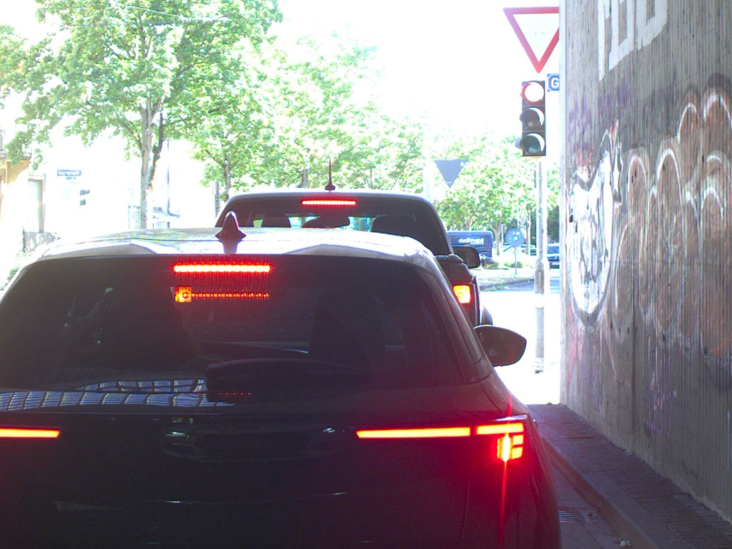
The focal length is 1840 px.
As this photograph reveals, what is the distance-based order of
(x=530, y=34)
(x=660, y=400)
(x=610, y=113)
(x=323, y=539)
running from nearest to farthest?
1. (x=323, y=539)
2. (x=660, y=400)
3. (x=610, y=113)
4. (x=530, y=34)

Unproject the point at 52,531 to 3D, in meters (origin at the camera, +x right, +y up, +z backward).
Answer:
(-0.74, -0.60, -4.34)

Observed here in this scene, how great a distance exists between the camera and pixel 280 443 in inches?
171

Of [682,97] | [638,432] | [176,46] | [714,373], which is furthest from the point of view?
[176,46]

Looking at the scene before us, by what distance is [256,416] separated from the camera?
173 inches

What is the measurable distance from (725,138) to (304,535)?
5686 millimetres

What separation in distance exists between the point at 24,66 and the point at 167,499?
52.8 meters

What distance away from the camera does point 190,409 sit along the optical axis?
4518 millimetres

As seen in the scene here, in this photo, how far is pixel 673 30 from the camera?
432 inches

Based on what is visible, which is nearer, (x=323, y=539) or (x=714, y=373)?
(x=323, y=539)

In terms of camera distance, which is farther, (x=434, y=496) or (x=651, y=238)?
(x=651, y=238)

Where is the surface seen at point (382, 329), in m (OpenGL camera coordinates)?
(0.04, -0.14, -4.76)

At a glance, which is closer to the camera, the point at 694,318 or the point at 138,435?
the point at 138,435

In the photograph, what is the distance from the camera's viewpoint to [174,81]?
53635mm

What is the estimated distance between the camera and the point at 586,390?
15195mm

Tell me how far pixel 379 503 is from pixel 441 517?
0.27 m

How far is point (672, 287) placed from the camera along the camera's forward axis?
1104cm

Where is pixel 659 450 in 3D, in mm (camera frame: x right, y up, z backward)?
(1844, -1095, -11506)

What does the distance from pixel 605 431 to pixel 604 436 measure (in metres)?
0.35

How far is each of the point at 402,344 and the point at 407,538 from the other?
0.51 metres

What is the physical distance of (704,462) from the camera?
32.7ft

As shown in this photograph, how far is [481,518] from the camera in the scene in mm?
4458

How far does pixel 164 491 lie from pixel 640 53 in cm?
840
